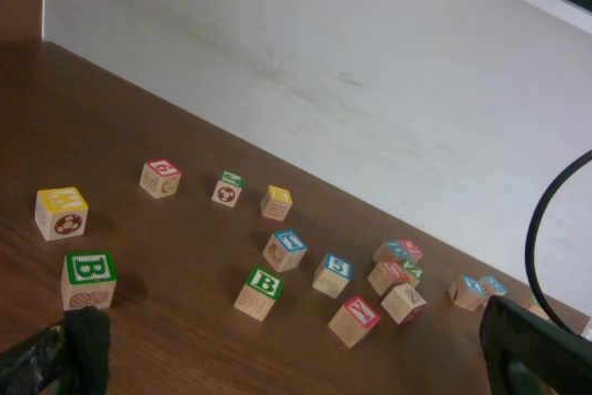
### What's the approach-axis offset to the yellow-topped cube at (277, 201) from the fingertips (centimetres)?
Roughly 33.2 centimetres ahead of the tips.

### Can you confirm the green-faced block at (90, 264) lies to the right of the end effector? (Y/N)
N

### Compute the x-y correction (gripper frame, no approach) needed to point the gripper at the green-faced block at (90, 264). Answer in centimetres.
The in-plane displacement from the gripper axis to the green-faced block at (90, 264) amounts to 14.0 centimetres left and 8.4 centimetres down.

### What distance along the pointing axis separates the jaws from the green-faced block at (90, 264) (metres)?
It's 0.138 metres.

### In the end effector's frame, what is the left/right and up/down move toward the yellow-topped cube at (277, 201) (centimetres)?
It's 0.8 centimetres left and 13.0 centimetres down in the gripper's frame.

